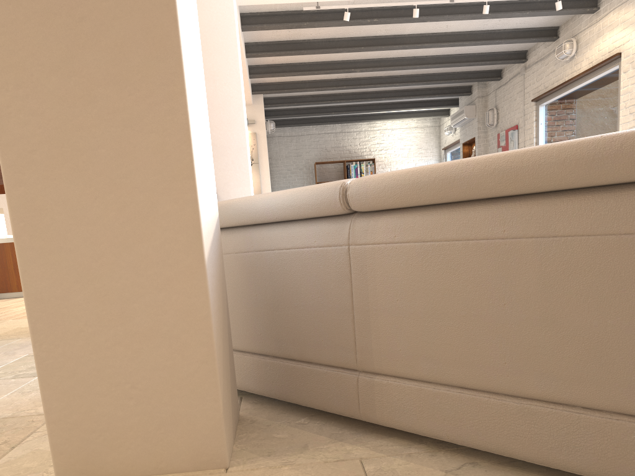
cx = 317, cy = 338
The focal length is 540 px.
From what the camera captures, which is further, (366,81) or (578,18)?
(366,81)

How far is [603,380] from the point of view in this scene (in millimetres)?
1077

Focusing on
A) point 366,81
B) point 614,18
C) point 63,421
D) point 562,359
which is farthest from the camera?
point 366,81

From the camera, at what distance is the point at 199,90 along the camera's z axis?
1516 mm

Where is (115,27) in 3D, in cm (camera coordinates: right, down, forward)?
(-46, -70, 122)

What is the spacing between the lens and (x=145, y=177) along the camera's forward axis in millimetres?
1286

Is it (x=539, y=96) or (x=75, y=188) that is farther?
(x=539, y=96)

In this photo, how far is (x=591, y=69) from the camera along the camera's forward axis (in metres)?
6.36

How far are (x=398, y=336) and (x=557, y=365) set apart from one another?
414mm

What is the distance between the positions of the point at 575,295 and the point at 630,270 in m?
0.11

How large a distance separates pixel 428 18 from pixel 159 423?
625 centimetres

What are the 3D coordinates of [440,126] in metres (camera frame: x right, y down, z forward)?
(2.77, -4.78, 12.16)

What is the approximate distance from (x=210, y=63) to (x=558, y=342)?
14.8 feet

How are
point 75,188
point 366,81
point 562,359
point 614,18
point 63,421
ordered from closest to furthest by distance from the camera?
point 562,359 < point 75,188 < point 63,421 < point 614,18 < point 366,81

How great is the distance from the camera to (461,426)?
1.34 m

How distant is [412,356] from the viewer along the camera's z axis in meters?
1.41

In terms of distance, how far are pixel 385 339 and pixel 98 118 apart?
0.89 m

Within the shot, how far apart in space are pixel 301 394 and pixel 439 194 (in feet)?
2.59

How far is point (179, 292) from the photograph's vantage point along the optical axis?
1.34 meters

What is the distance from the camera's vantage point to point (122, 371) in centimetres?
137

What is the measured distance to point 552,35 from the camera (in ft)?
23.2

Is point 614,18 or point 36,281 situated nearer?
point 36,281

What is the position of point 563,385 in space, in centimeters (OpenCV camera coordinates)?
(52, 10, 114)
